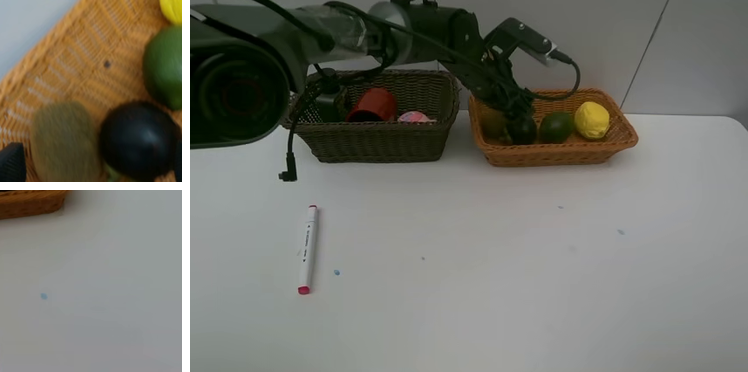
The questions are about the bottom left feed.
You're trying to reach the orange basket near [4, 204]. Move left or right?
The answer is left.
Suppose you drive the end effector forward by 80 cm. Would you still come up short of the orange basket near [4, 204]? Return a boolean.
False
